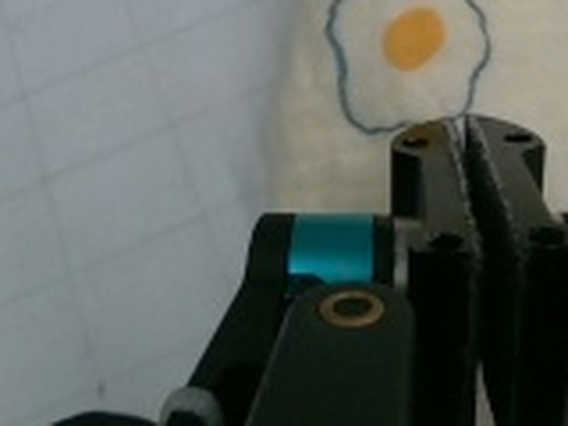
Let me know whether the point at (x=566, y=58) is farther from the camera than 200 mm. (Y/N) N
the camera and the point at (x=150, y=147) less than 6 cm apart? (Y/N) N
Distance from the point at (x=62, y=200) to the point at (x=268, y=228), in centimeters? 6.6 cm
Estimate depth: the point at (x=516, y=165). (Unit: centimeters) 8.9 cm
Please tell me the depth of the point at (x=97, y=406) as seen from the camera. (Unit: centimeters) 12.5 cm
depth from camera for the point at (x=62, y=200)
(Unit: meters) 0.142 m
